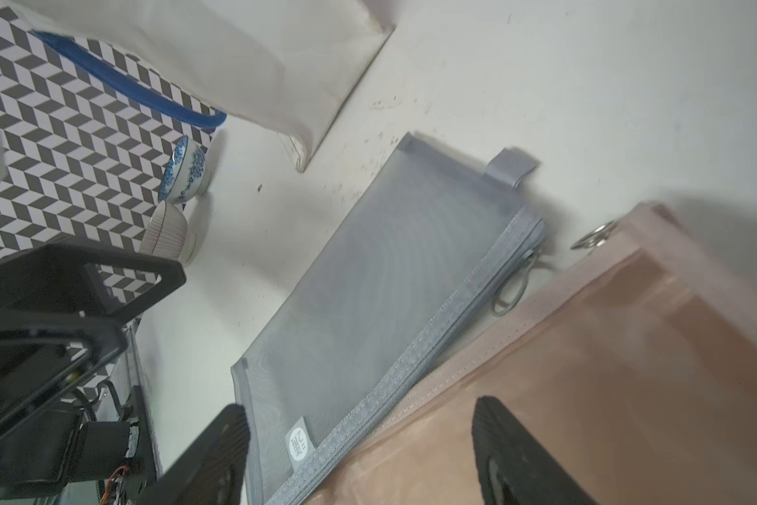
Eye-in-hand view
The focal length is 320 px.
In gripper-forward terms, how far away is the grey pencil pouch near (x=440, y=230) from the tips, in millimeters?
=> Estimated 110 mm.
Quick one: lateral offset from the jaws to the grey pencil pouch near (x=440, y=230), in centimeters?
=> 5.7 cm to the right or so.
